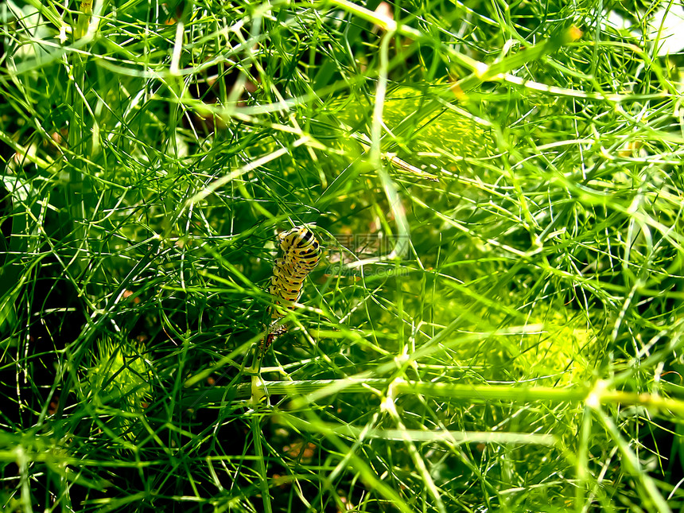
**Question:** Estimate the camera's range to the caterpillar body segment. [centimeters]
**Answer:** 21.3 cm

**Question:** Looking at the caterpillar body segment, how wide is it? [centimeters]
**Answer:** 0.9 cm

